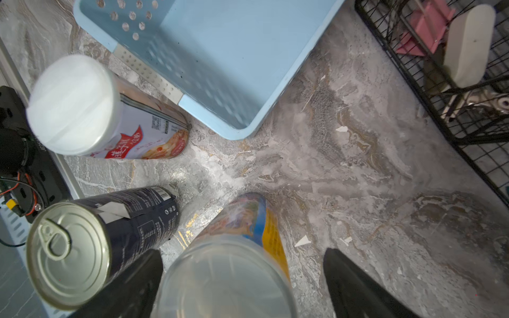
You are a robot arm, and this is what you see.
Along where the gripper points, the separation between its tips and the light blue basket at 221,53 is 20.3 cm.
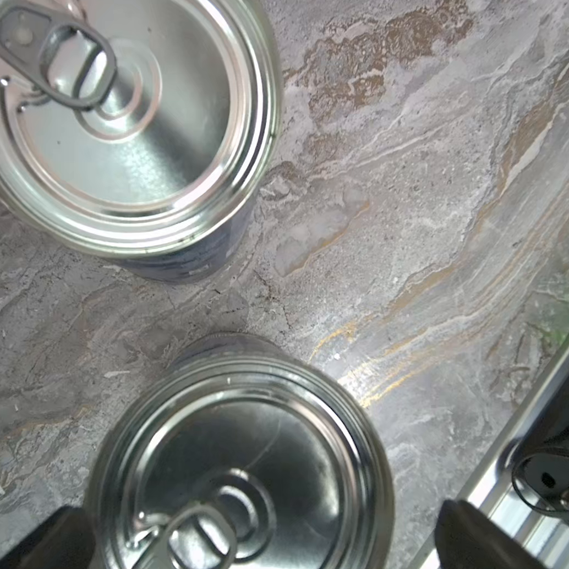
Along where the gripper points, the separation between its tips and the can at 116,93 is 5.0 cm.
